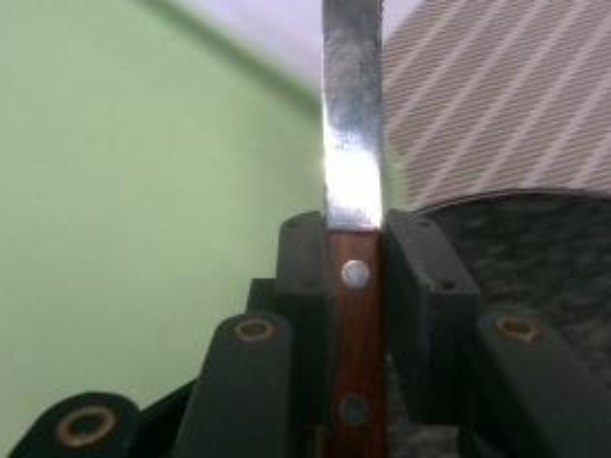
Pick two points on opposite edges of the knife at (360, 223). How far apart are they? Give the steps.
Real span ~ 1.1 cm
Endpoints: (326, 223), (380, 223)
Span in the image = 380 - 326 = 54 px
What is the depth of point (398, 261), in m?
0.086
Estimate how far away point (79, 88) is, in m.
0.198
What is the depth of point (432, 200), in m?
0.172
